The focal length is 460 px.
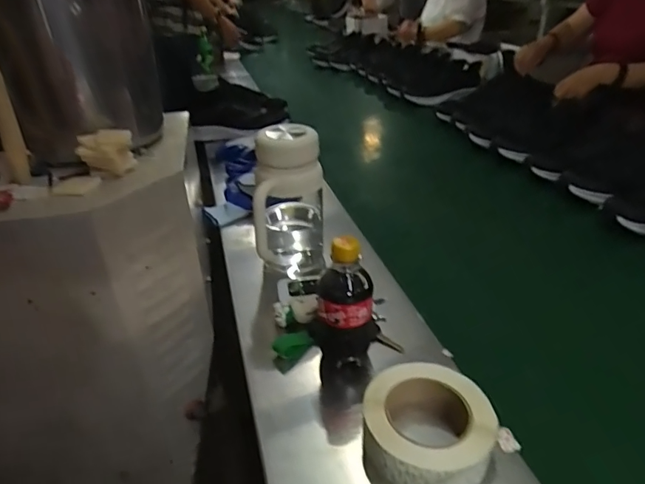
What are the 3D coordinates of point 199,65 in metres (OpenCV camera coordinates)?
(-0.580, -0.833, 2.183)

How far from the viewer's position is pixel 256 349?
0.793 meters

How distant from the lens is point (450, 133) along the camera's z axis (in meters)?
1.270

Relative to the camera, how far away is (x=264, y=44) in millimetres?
2710

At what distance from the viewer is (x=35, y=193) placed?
564 mm

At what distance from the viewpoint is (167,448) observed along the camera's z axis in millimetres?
752

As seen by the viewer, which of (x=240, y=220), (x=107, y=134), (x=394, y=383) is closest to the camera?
(x=394, y=383)

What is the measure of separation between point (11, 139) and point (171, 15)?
2.068 meters

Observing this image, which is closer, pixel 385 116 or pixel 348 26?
pixel 385 116

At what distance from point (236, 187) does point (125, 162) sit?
329mm

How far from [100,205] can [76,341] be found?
215 millimetres

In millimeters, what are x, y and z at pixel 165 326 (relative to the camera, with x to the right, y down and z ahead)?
(-230, 124, 666)

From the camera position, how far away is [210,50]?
7.196 feet

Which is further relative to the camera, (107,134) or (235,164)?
(235,164)

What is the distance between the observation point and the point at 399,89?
60.36 inches

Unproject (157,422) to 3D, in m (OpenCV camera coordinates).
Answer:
(-0.268, 0.292, 0.730)

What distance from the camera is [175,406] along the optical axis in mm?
740

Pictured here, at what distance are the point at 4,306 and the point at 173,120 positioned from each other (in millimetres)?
395

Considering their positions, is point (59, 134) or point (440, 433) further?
point (59, 134)

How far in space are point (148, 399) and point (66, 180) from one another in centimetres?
35.4

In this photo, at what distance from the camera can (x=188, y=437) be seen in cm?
77.6

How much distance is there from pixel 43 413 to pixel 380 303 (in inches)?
20.68

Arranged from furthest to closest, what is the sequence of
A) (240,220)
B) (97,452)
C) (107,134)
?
(240,220) → (97,452) → (107,134)
